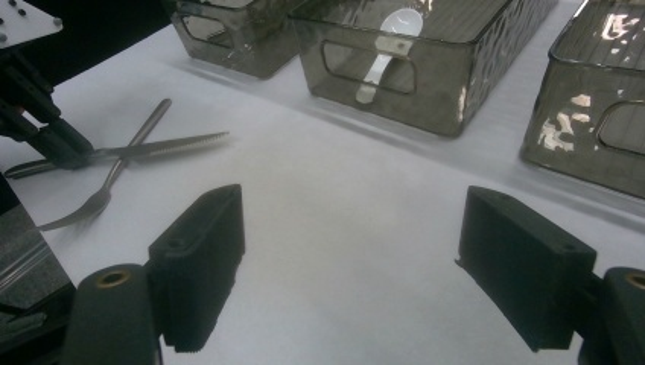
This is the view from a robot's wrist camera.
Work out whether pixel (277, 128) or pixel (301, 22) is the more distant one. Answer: pixel (277, 128)
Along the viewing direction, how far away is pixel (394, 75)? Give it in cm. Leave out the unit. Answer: 24.0
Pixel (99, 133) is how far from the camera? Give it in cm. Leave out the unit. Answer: 35.1
